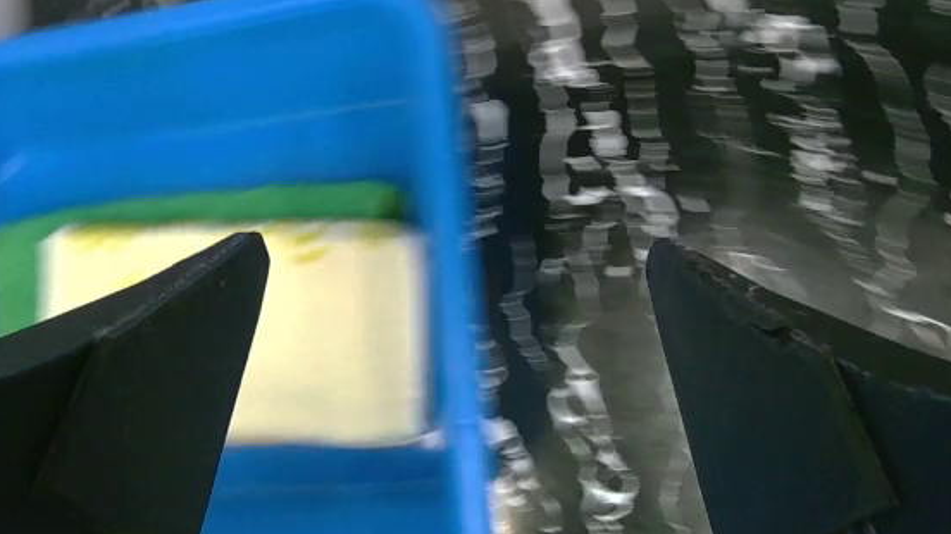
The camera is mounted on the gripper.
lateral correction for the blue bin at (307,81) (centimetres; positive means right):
-9.2
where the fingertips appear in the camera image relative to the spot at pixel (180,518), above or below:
above
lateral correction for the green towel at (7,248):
left
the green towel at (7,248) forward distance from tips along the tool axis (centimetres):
16.9
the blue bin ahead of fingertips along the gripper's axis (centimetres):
21.5
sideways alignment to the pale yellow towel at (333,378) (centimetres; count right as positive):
-7.4
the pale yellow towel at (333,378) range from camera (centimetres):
38.6
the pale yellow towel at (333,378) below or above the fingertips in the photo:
below
